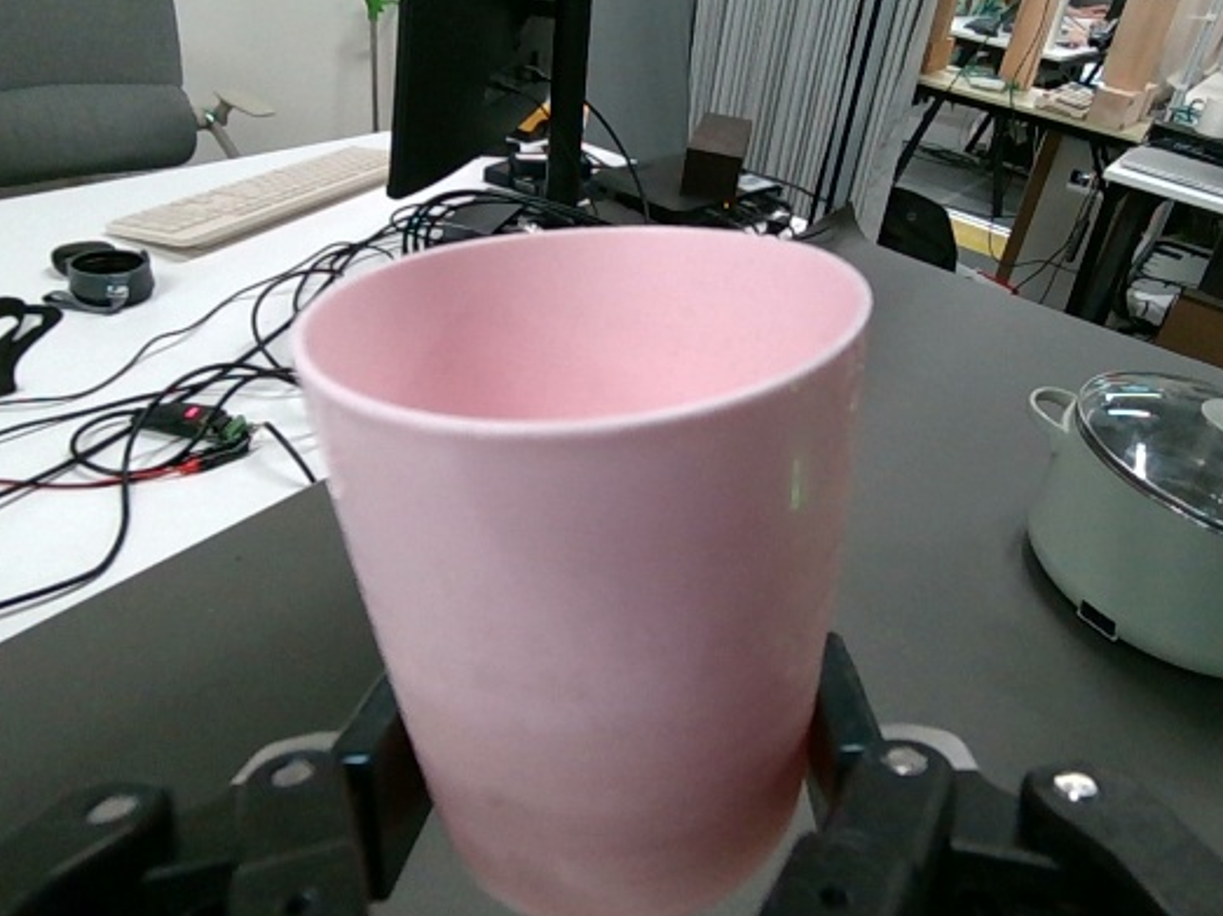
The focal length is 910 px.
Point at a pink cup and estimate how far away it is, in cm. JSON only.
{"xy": [586, 425], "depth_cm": 8.0}
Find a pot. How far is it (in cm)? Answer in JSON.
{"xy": [1210, 530], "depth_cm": 60.3}
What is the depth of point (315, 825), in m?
0.104
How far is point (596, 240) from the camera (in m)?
0.146
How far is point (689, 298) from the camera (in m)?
0.144
